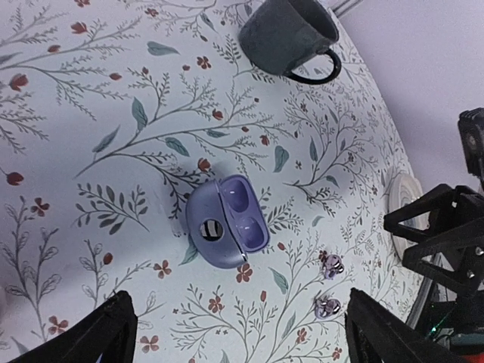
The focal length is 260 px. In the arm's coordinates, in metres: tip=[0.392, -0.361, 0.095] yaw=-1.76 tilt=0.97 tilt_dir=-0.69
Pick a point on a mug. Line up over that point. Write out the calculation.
Mug: at (288, 32)
Going straight down, the gripper lands at: (167, 291)
Gap right in the picture ≈ 0.072 m
Gap up in the picture ≈ 0.235 m
Picture right, in the arm's axes = (cos(yaw), sin(yaw)) = (cos(-1.76), sin(-1.76)) = (-0.188, -0.982)
Picture up, in the arm's axes = (-sin(yaw), cos(yaw)) = (0.982, -0.188)
Move = gap right × picture right + gap up × picture up = 0.072 × (-0.188, -0.982) + 0.235 × (0.982, -0.188) = (0.217, -0.115) m
Goal = tip + move = (0.392, -0.361) + (0.217, -0.115) = (0.609, -0.476) m
Distance to move = √(0.217² + (-0.115)²) = 0.246 m
Lined up before moving (within 0.02 m)? 0.246 ≥ 0.02, so no
